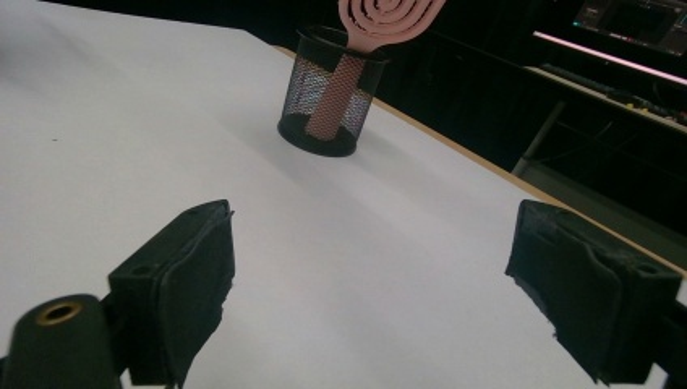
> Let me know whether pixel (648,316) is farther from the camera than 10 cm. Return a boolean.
False
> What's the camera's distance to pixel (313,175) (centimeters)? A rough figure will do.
30 cm.
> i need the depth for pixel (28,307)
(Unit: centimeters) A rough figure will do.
14 cm.
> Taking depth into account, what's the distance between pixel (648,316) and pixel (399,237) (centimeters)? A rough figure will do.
20 cm.
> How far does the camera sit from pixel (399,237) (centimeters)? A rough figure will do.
26 cm.
